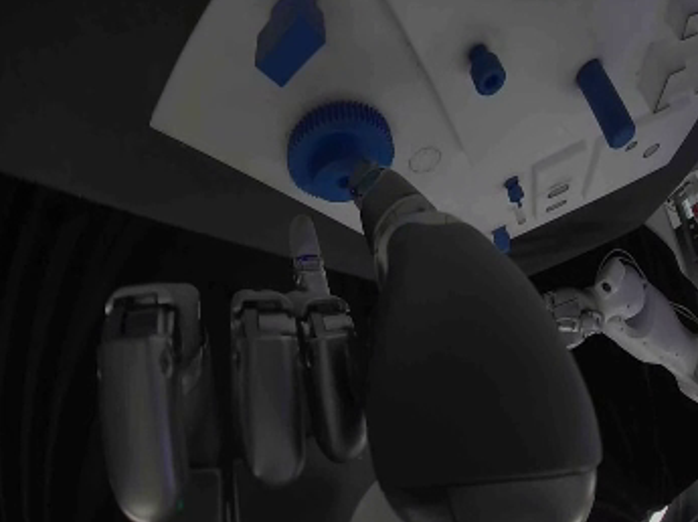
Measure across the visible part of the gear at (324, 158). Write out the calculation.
Physical size ≈ 5.6 cm
Endpoints: (295, 184), (380, 111)
Size in the image = √((380 - 295)² + (184 - 111)²) = 112 px
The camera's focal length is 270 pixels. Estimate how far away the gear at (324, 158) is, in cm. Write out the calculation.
Depth = focal length × physical size / size in the image = 270 × 5.6 / 112 = 13.5 cm
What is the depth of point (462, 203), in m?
0.243
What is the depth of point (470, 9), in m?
0.081
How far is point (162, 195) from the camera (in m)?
0.153
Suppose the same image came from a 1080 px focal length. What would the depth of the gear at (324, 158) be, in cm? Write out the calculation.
Depth = focal length × physical size / size in the image = 1080 × 5.6 / 112 = 54.0 cm
